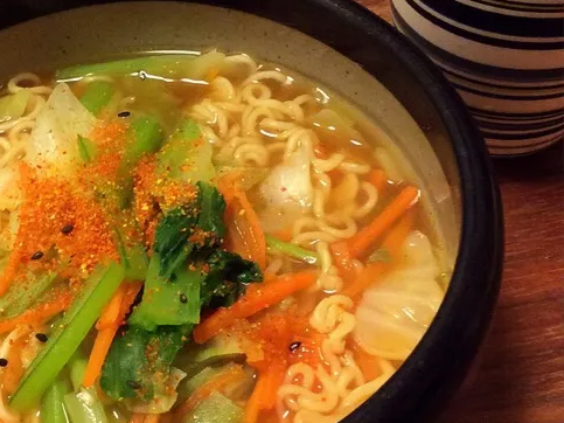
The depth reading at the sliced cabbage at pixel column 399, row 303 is three hundred ninety-six millimetres.
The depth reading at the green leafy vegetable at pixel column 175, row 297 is three hundred eighty-eight millimetres.
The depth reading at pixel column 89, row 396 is three hundred eighty-seven millimetres.
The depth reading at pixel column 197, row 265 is three hundred ninety-four millimetres.
